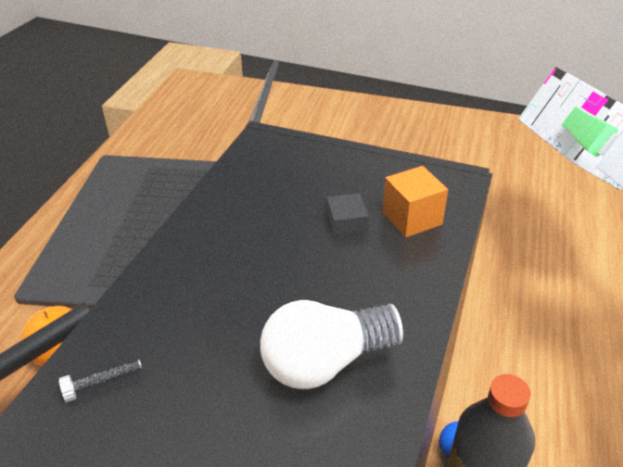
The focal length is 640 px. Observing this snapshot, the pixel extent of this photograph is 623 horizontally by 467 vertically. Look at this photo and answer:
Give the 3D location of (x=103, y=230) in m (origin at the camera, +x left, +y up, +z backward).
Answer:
(0.294, 0.005, -0.907)

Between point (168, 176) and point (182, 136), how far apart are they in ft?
0.442

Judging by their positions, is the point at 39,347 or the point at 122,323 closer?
the point at 122,323

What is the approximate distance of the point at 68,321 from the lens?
0.610 m

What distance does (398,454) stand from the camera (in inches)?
13.48

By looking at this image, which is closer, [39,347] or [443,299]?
[443,299]

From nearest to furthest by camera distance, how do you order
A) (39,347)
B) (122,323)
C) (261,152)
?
(122,323), (261,152), (39,347)

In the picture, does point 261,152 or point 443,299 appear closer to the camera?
point 443,299

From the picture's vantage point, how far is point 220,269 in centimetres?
45.2

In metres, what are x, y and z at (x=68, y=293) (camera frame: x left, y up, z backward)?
(0.308, -0.076, -0.816)

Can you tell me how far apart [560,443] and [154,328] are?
0.468 m

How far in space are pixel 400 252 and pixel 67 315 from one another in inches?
13.38

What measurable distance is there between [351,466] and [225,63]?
1839mm

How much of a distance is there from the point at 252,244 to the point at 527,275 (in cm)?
50.7

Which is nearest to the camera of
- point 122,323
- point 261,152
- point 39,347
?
point 122,323

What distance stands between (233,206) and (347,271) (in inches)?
4.53

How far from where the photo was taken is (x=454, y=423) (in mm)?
636

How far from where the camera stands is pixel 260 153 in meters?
0.561

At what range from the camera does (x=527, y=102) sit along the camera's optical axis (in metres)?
2.781

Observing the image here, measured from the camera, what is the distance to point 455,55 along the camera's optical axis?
9.089 feet

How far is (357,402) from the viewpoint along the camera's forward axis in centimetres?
36.7

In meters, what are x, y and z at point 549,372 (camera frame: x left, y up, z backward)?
(-0.276, -0.161, -0.729)

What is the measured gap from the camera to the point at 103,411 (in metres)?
0.365
